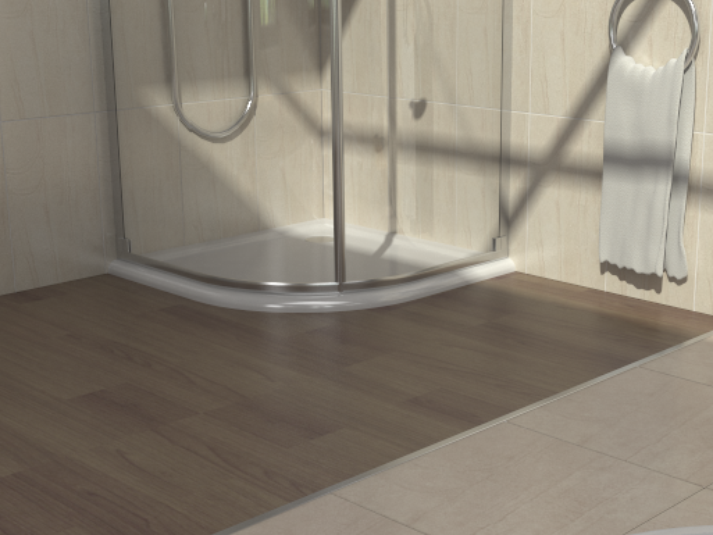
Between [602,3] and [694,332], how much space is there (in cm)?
97

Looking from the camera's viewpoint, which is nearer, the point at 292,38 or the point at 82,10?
the point at 292,38

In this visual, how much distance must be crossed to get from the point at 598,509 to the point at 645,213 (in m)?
1.36

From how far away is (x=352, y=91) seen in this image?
336 cm

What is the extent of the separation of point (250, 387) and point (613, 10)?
4.79 ft

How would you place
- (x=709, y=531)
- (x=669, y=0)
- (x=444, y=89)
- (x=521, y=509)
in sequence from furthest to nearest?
(x=444, y=89) > (x=669, y=0) > (x=521, y=509) > (x=709, y=531)

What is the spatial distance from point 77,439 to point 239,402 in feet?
1.22

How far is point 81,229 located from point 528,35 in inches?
58.1

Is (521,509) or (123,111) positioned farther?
(123,111)

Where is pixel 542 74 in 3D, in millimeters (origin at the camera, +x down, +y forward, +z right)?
(-575, 3645, 555)

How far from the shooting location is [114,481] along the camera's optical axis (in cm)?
237

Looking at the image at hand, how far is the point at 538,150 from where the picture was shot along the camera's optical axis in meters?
3.71

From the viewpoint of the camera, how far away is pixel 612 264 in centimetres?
358

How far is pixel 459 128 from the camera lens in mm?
3610

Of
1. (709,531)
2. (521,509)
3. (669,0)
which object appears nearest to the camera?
(709,531)

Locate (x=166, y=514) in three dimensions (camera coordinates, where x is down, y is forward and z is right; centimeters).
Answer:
(44, 222, -34)

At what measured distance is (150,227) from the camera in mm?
3745

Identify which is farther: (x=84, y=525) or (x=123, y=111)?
(x=123, y=111)

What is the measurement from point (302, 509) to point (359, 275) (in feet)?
4.37

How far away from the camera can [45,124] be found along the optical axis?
3.67 metres

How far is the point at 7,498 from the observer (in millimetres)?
2308

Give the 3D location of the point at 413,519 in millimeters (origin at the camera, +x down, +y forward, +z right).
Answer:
(446, 2179, 102)

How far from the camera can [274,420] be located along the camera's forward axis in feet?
8.72
